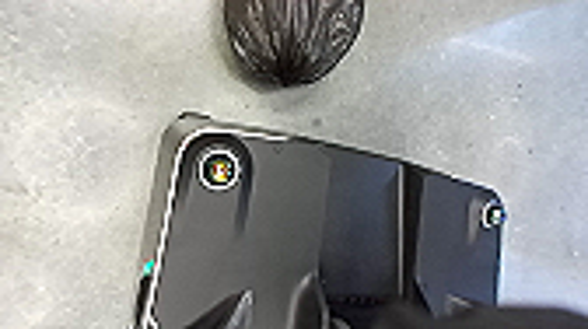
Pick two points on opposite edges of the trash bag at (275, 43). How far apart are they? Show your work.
True span ≈ 23.1 cm
Edges: (232, 43), (351, 43)
Apparent span = 351 - 232 = 119 px
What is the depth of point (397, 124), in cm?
90.8
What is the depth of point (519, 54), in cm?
107.3
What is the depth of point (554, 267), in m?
1.285
